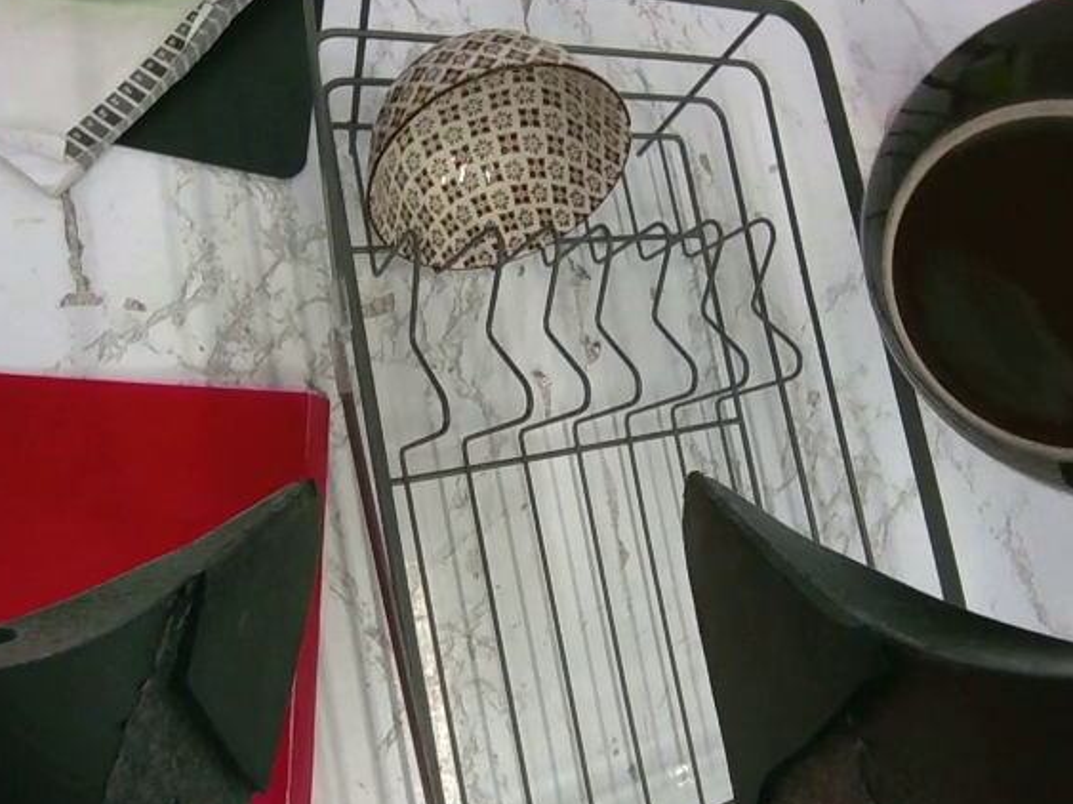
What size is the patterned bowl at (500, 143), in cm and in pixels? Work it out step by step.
Actual size ≈ 9.6 cm
Opposite edges: (437, 267), (549, 44)
Apparent size = √((549 - 437)² + (267 - 44)²) = 250 px
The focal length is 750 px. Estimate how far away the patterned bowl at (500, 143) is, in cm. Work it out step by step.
Depth = focal length · actual size / apparent size = 750 · 9.6 / 250 = 28.8 cm
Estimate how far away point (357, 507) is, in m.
0.35
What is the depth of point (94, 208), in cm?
32.7
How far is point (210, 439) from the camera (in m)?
0.33
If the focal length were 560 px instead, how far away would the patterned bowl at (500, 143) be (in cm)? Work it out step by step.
Depth = focal length · actual size / apparent size = 560 · 9.6 / 250 = 21.5 cm
